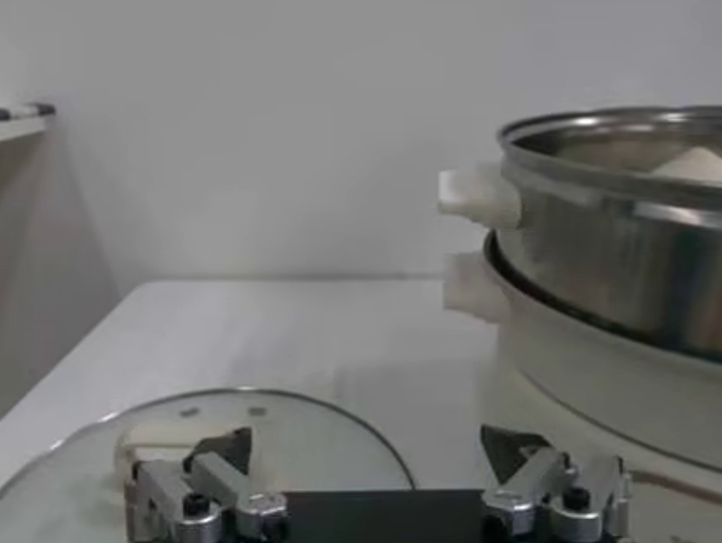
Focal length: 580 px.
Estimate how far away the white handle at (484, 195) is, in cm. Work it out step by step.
Real size ≈ 4.5 cm
Edge pixels: (438, 195), (518, 195)
Apparent size = 518 - 438 = 80 px
Depth = focal length × real size / apparent size = 580 × 4.5 / 80 = 32.6 cm
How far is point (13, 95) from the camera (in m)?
0.67
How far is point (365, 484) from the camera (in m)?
0.39
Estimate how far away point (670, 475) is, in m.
0.27
